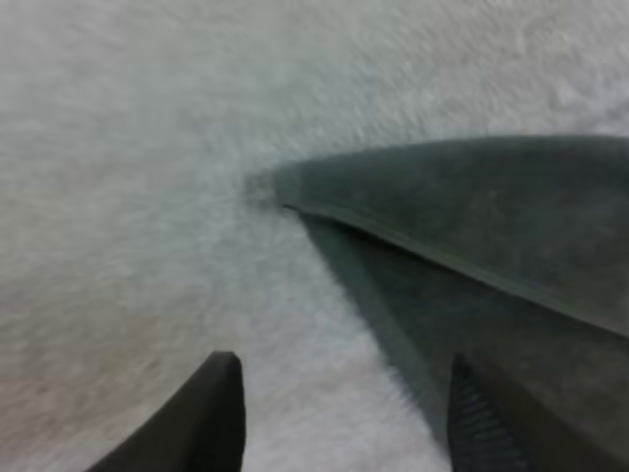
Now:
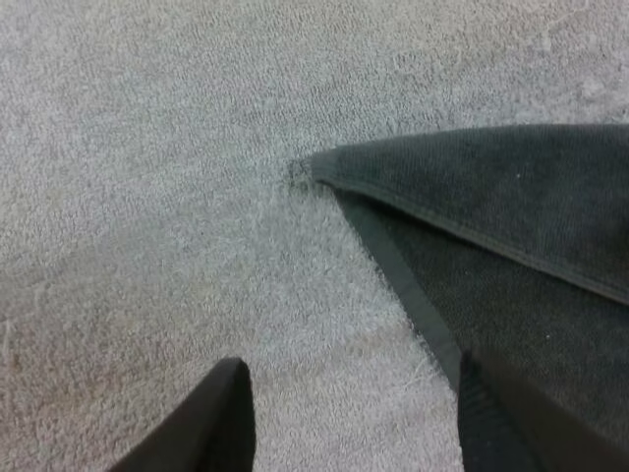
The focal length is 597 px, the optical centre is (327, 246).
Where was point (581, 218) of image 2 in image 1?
[559, 235]
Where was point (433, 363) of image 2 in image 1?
[409, 396]
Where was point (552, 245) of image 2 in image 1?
[530, 264]
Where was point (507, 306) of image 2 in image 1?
[484, 331]
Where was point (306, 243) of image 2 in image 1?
[267, 268]
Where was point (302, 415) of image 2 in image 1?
[267, 459]
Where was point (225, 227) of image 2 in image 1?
[175, 253]
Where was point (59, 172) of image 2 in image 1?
out of view
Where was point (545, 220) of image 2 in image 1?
[523, 238]
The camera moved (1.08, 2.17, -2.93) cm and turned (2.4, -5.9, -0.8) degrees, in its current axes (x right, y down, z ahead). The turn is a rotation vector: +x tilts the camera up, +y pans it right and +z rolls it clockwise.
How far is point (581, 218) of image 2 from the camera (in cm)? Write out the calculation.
Same point in image 1: (559, 235)
Lens distortion: small
Corrected for the turn = (559, 235) rotated by (-2.4, 5.9, 0.8) degrees = (633, 264)
Disparity in x = 633 − 581 = 52 px
Pixels from centre = 633 − 327 = 306 px
Depth = (focal length × move right − pixels from centre × move ahead) / disparity = (597 × 1.08 − 306 × (-2.93)) / 52 = (644.76 − (-896.58)) / 52 = 1541.34 / 52 = 29.6 cm
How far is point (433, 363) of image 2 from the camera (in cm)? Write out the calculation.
Same point in image 1: (409, 396)
Lens distortion: small
Corrected for the turn = (409, 396) rotated by (-2.4, 5.9, 0.8) degrees = (472, 428)
Disparity in y = 428 − 363 = 65 px
Pixels from centre = 428 − 246 = 182 px
Depth = (focal length × move down − pixels from centre × move ahead) / disparity = (597 × 2.17 − 182 × (-2.93)) / 65 = (1295.49 − (-533.26)) / 65 = 1828.75 / 65 = 28.1 cm
